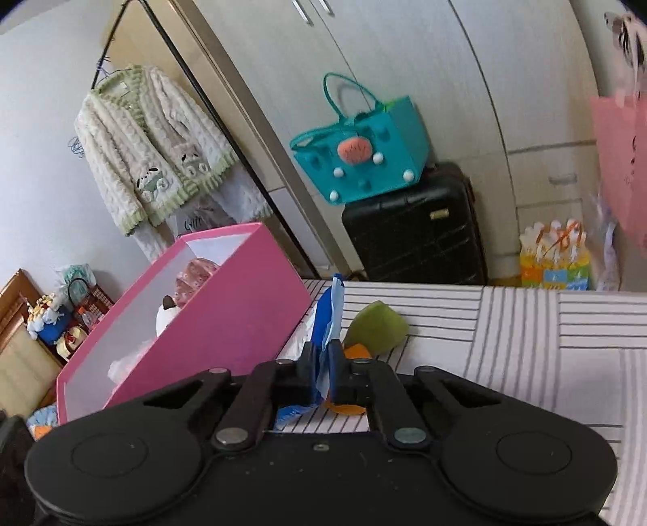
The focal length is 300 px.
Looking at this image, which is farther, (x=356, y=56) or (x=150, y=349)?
(x=356, y=56)

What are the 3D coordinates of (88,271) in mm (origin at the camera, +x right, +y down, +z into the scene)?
(-1193, -54, 1216)

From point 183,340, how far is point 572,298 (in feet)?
1.061

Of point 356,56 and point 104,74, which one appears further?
point 104,74

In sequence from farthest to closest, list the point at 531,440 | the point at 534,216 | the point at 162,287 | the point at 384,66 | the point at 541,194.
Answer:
the point at 534,216 > the point at 541,194 > the point at 384,66 > the point at 162,287 > the point at 531,440

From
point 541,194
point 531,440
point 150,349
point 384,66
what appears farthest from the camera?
point 541,194

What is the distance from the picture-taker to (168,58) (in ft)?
3.095

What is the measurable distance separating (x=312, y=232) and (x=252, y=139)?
1.664 ft

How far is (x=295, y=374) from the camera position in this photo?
100 mm

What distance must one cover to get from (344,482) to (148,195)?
116.6 cm

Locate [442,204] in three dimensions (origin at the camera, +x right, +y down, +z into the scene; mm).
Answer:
(303, -192, 689)

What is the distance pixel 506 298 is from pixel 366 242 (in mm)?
642

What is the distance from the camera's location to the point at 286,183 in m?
1.255

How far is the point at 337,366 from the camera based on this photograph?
0.344 feet

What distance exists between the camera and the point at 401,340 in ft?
0.775

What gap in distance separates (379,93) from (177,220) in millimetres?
1252

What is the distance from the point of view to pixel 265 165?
122.3 cm

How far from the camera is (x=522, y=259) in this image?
0.817m

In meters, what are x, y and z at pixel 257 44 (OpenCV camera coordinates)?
(-0.203, -0.764, 0.733)

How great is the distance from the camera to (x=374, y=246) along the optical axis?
84.9cm

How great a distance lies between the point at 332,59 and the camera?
708 mm

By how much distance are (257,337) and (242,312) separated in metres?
0.032

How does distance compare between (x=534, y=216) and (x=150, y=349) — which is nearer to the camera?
(x=150, y=349)
